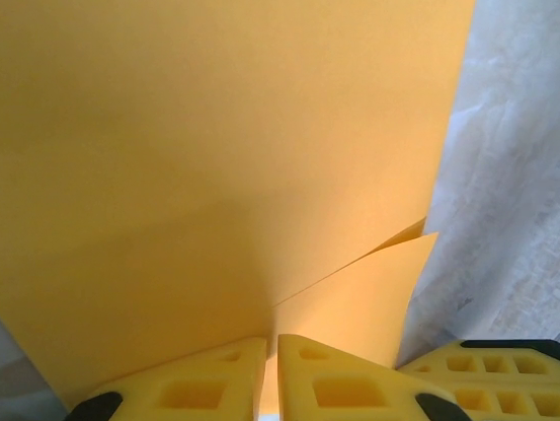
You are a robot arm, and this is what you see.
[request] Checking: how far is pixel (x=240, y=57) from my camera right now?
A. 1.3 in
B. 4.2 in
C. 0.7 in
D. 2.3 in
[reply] D
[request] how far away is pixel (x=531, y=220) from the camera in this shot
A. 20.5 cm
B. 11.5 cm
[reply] A
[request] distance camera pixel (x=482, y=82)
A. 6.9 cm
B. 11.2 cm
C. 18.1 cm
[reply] B
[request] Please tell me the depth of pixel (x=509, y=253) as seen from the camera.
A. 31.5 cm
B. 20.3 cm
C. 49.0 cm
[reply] B
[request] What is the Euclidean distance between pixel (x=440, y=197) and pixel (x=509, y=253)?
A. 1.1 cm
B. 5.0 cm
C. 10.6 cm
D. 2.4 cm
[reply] C
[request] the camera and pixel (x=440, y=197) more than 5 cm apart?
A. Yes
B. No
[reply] A
